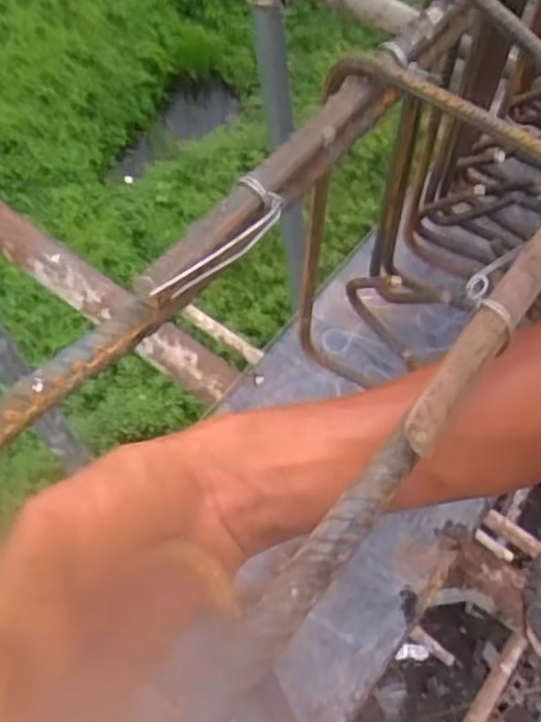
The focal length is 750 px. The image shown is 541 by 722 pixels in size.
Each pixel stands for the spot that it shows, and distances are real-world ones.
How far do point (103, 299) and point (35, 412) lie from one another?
515 mm

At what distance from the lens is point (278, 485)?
0.320 metres

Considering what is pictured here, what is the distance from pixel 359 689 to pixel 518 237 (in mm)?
433

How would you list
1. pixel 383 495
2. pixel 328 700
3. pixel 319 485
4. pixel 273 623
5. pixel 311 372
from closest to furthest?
pixel 273 623, pixel 383 495, pixel 319 485, pixel 328 700, pixel 311 372

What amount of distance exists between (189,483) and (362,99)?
208 millimetres

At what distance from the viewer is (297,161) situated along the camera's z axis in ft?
1.160

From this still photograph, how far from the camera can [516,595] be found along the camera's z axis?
2.154 feet

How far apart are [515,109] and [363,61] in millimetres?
447

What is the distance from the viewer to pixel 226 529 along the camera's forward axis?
30.7 cm

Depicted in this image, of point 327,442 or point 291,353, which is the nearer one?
point 327,442

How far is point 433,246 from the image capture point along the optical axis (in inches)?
27.98

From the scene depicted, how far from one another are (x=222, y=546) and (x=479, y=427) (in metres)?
0.139

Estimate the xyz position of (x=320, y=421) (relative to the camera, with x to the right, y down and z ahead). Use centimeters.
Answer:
(2.3, 2.8, 34.4)

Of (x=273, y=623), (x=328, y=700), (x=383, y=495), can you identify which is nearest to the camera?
(x=273, y=623)

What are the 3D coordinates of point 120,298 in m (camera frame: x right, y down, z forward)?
(-0.155, -0.064, 0.793)

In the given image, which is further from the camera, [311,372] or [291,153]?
[311,372]

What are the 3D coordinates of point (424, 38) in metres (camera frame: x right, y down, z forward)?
(0.082, -0.170, 0.393)

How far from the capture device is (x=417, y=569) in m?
0.606

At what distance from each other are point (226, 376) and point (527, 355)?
41.7 cm

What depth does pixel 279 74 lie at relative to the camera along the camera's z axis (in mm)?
1183

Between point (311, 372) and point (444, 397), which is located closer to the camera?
point (444, 397)

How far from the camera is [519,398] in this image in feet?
1.197

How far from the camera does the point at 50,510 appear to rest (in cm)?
27.2
